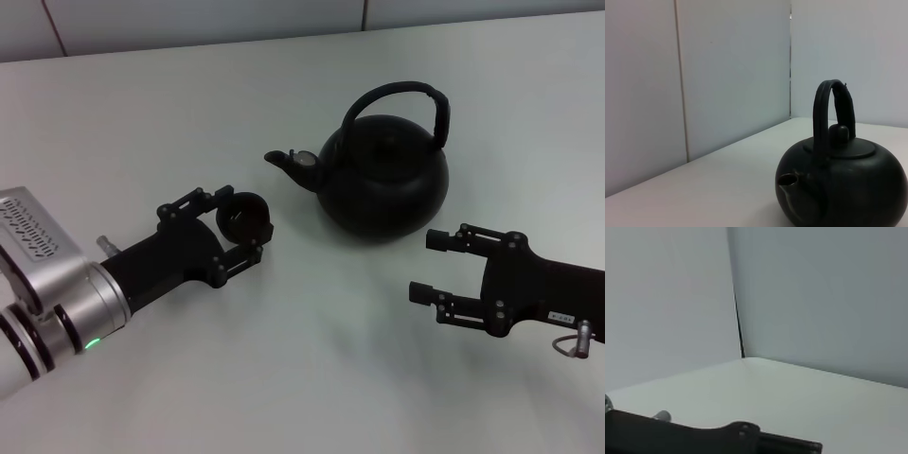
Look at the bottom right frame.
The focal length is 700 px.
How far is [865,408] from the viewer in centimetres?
72.0

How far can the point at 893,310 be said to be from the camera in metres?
0.770

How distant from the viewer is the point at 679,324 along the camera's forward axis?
95.9cm

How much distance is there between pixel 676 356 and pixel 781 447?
0.604 metres

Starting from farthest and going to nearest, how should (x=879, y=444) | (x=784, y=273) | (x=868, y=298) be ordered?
(x=784, y=273)
(x=868, y=298)
(x=879, y=444)

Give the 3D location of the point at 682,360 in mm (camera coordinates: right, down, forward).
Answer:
(-104, 27, 967)

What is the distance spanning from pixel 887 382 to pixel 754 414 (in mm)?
167

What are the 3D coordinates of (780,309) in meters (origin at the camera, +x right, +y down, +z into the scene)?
(0.032, -0.042, 0.936)

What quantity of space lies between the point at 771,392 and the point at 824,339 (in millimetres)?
108

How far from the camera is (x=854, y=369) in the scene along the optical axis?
84.5 cm

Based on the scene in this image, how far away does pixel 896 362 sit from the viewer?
78.5 centimetres

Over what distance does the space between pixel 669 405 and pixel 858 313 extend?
24.4 centimetres

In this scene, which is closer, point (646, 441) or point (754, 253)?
point (646, 441)

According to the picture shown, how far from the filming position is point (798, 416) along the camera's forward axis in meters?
0.717

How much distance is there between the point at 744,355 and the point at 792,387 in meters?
0.214

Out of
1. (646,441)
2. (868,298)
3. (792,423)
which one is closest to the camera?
(646,441)

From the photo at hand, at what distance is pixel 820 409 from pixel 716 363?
29.7 centimetres

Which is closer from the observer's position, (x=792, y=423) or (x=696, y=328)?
(x=792, y=423)

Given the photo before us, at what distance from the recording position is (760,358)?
3.286ft

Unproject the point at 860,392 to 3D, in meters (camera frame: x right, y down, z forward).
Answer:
(0.115, 0.057, 0.779)

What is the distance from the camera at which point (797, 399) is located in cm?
78.0

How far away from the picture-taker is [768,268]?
3.064 ft

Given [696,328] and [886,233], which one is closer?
[886,233]
